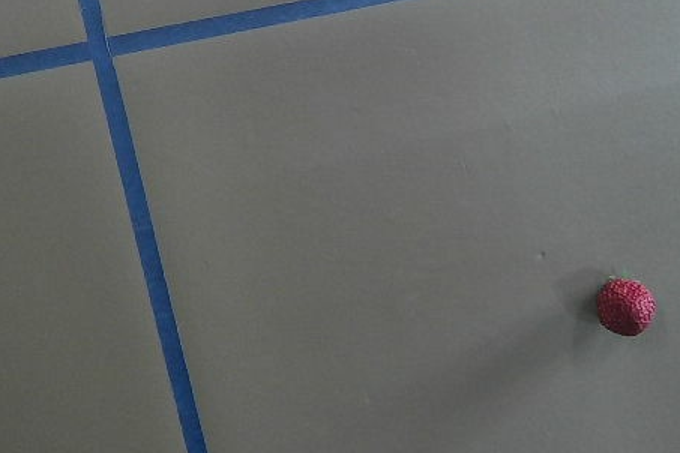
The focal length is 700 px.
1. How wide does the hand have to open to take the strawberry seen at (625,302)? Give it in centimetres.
2.9
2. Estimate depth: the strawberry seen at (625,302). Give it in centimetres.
37.0
